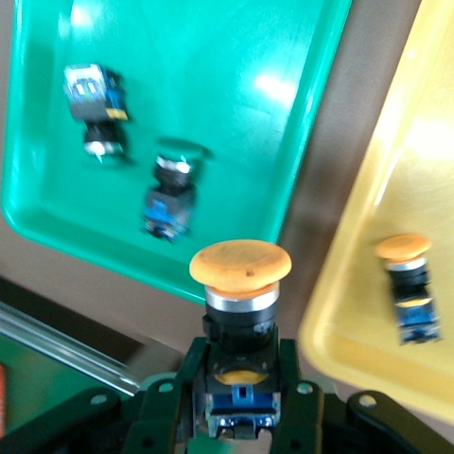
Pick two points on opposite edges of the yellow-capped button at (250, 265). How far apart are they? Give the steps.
Physical size ≈ 3.9 cm
Opposite edges: (189, 270), (290, 262)
Size in the image = sqrt((290 - 189)^2 + (270 - 262)^2) = 101 px
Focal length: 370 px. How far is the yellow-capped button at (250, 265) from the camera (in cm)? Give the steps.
Depth = focal length * physical size / size in the image = 370 * 3.9 / 101 = 14.3 cm
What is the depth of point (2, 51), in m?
0.32
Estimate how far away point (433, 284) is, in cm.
29.7
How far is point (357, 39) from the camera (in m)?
0.26
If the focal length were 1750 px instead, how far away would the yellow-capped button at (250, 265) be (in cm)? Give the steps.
Depth = focal length * physical size / size in the image = 1750 * 3.9 / 101 = 67.6 cm
